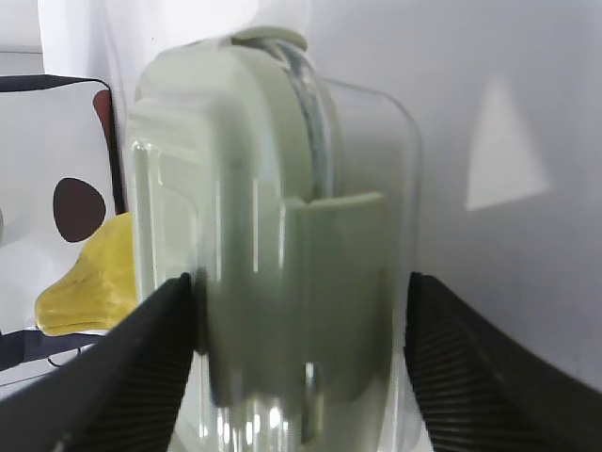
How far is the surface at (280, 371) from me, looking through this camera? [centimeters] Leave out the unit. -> 9.6
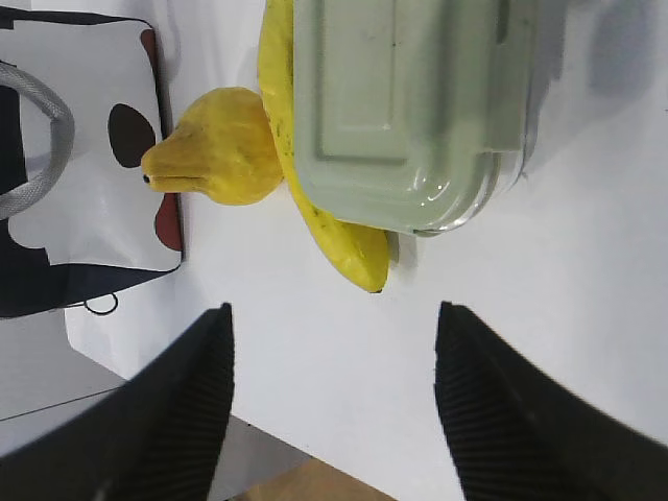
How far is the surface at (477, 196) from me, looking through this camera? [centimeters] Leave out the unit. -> 17.2
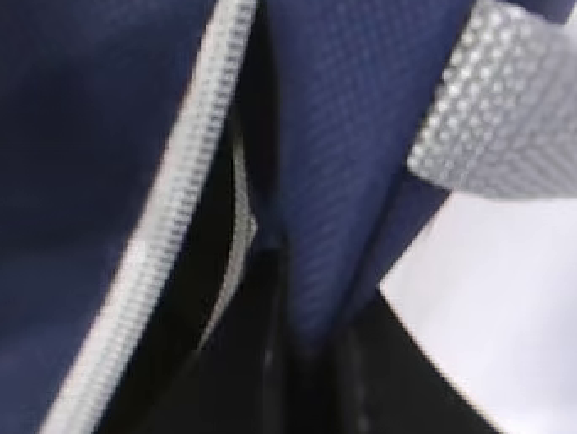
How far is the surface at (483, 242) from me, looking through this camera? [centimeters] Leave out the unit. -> 31.0
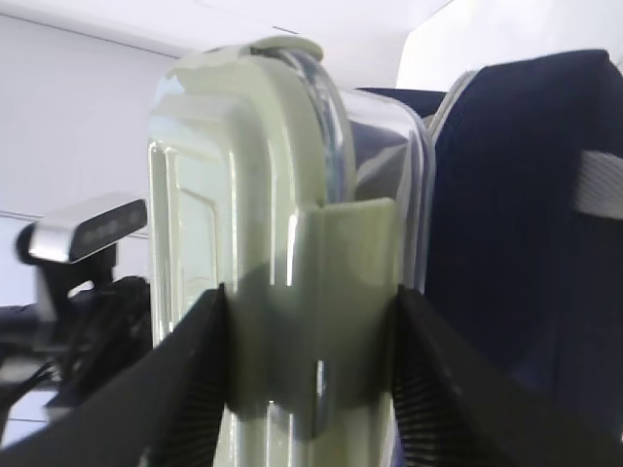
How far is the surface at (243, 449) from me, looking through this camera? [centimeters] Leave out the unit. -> 10.9
